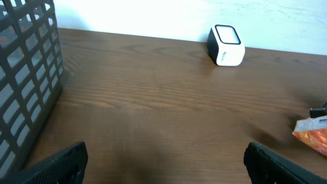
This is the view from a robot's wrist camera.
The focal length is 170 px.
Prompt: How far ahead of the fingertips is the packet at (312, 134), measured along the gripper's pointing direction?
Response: around 13.0 cm

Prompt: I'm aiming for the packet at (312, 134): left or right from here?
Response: right

